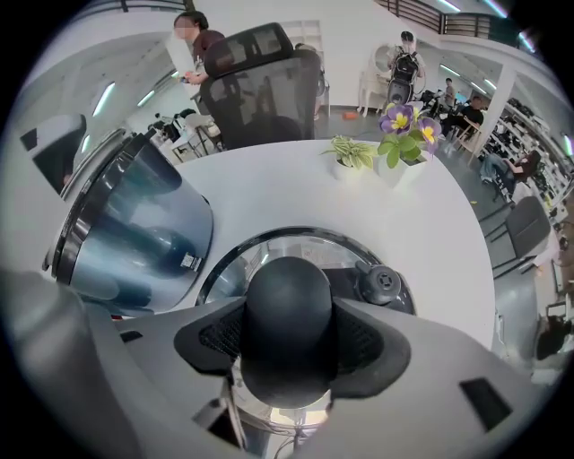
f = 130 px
- closest to cam between the spot at pixel <408, 203> and the spot at pixel <388, 246>? Format: JSON
- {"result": "spot at pixel <388, 246>"}
- What's farther from the viewpoint: the spot at pixel <346, 231> or the spot at pixel <369, 187>? Format: JSON
- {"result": "spot at pixel <369, 187>"}
- Please tell me the depth of the spot at pixel <298, 277> as seen from the camera. I need it in centimetres. Roughly is fine. Format: JSON
- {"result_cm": 10}
